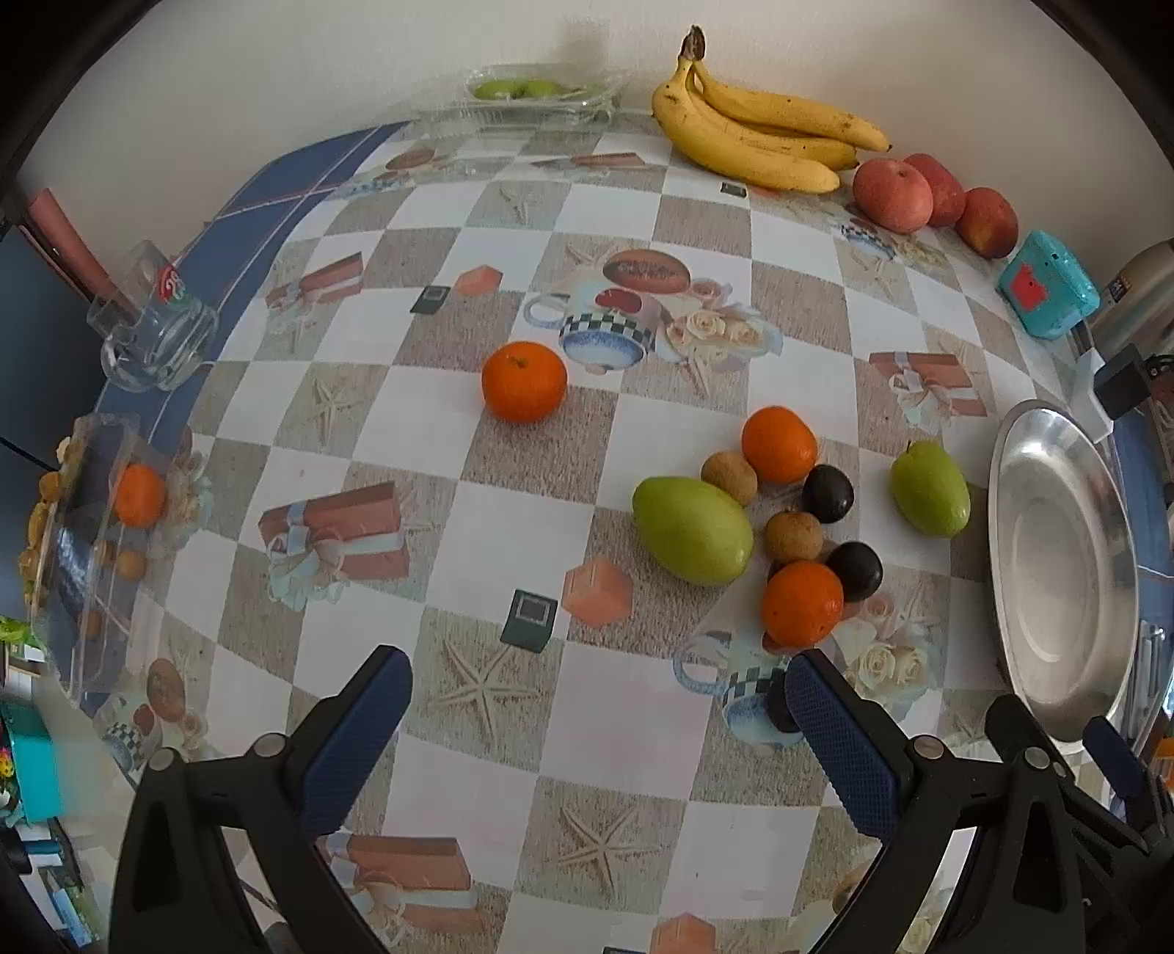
Prompt: Please report the distance between the lens and the big green fruit. Answer in a sentence.
Response: The camera is 0.163 meters from the big green fruit.

Prompt: Could you tell me whether the big green fruit would fit into a gap 0.03 meters wide? (yes/no)
Response: no

